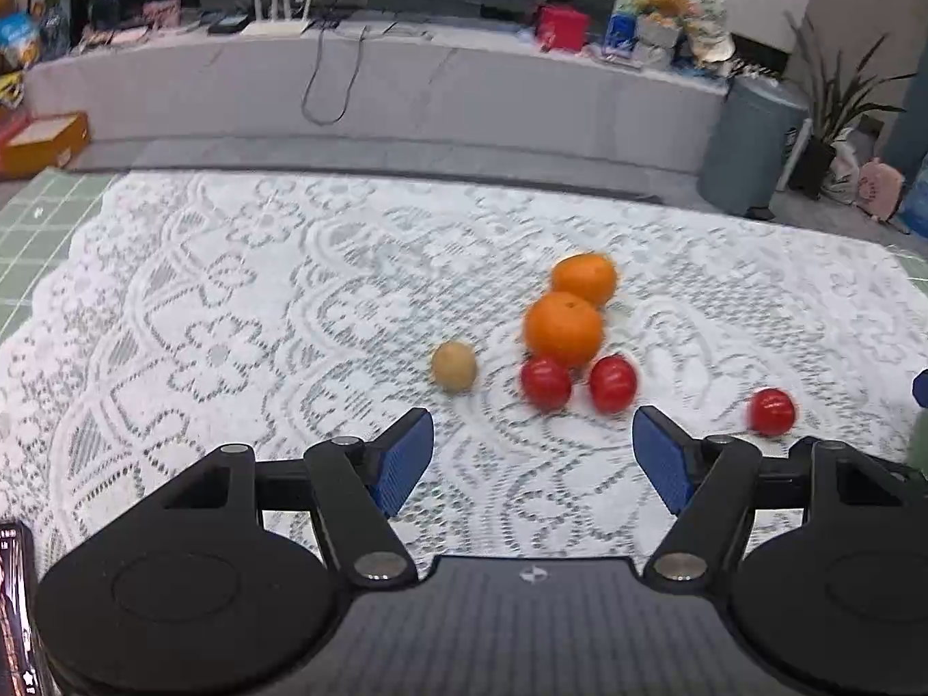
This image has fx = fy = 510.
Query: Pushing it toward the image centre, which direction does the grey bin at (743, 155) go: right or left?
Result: Left
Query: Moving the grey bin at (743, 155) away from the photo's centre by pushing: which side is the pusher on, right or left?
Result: Left
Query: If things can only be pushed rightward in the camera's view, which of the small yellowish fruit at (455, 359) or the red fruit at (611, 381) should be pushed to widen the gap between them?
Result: The red fruit
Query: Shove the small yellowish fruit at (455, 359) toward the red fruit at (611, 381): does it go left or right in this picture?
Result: Right
